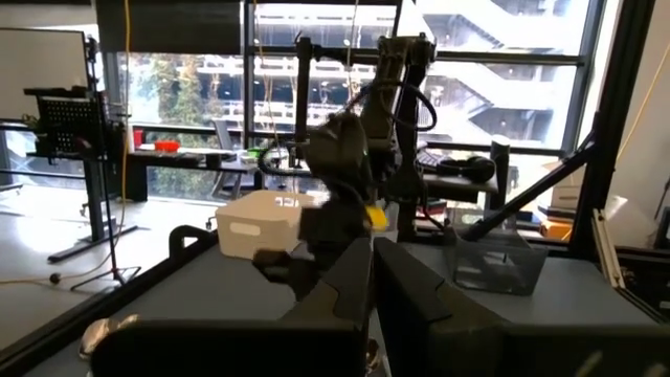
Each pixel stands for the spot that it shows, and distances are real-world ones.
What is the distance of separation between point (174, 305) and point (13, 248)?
3.03 meters

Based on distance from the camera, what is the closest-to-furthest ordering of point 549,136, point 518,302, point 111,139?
point 518,302
point 111,139
point 549,136

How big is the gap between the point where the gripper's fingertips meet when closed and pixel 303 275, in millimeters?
253

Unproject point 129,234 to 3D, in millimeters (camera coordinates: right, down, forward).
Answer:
(-1739, 352, 2800)

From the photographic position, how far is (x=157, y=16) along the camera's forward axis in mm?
3276

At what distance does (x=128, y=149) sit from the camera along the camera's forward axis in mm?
2160

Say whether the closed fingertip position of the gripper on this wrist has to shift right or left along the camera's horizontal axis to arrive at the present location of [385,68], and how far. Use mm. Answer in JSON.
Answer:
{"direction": "right", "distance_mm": 59}

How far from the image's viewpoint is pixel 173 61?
3374 mm

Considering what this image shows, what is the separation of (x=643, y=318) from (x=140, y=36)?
13.480 feet

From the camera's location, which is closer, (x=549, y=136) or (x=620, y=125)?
(x=620, y=125)

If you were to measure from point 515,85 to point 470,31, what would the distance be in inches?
25.84

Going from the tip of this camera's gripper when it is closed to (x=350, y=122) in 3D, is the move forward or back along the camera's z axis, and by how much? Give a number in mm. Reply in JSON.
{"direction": "forward", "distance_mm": 248}

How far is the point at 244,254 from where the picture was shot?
1.958ft

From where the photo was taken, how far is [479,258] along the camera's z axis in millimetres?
517

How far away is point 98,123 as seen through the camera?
2.02 meters

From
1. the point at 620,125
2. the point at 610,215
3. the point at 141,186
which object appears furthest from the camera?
the point at 141,186

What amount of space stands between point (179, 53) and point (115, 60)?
2.257ft

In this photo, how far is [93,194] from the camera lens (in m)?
2.57

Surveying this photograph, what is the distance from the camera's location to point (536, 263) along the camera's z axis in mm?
503

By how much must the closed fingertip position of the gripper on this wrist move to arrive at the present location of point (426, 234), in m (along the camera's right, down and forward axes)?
(0.181, 0.072, 0.624)

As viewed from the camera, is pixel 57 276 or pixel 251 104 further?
pixel 251 104

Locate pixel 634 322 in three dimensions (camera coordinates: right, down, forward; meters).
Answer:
(0.418, 0.183, 0.473)

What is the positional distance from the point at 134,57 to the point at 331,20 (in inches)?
80.11

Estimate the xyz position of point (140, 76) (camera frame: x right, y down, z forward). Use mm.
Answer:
(-2024, -1177, 3444)

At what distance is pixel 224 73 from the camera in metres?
3.35

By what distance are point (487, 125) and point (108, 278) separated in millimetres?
3351

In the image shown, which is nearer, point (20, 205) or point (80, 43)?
point (80, 43)
